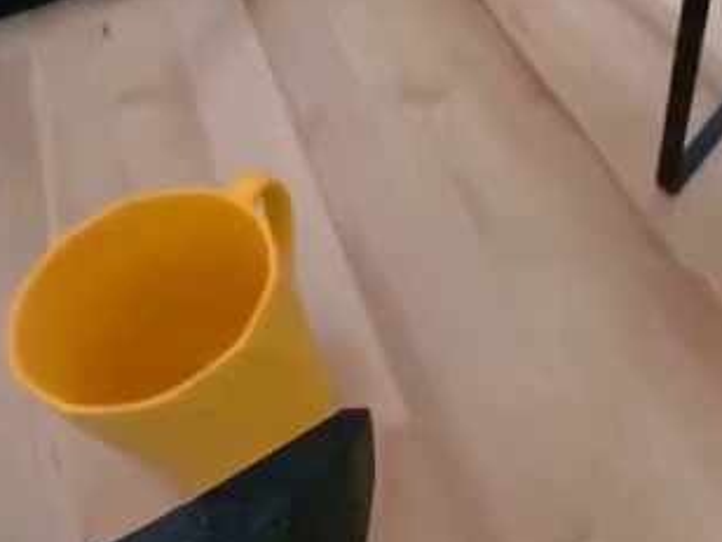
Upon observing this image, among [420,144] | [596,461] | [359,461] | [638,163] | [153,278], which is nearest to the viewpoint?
[359,461]

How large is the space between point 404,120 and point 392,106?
0.047ft

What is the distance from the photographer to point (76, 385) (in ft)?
0.912

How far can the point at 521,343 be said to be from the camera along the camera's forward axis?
325 millimetres

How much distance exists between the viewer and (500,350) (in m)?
0.326

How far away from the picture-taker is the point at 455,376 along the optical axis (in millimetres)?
324

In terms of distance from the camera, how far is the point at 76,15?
1.878ft

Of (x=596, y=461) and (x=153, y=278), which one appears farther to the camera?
(x=153, y=278)

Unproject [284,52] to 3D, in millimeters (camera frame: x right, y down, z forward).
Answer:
(-44, -134, 493)

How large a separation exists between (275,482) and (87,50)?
516mm

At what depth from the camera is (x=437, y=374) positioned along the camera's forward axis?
1.072ft

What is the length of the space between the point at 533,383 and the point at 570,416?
22 millimetres

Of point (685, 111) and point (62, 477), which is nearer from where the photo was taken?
point (685, 111)

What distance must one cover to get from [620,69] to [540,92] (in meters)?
0.048

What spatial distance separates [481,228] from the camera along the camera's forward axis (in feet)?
1.214

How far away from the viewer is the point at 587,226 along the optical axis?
0.355m

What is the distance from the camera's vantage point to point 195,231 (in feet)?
0.974

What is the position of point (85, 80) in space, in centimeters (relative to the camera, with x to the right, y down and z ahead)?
(-16.7, -11.8, 52.0)

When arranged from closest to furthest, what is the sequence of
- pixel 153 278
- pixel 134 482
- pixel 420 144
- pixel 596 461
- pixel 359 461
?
pixel 359 461 < pixel 596 461 < pixel 153 278 < pixel 134 482 < pixel 420 144

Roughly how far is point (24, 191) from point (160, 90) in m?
0.098

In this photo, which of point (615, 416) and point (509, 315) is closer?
point (615, 416)

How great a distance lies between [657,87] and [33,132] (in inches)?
14.42

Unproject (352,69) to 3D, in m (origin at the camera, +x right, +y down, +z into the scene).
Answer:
(-0.002, -0.120, 0.468)
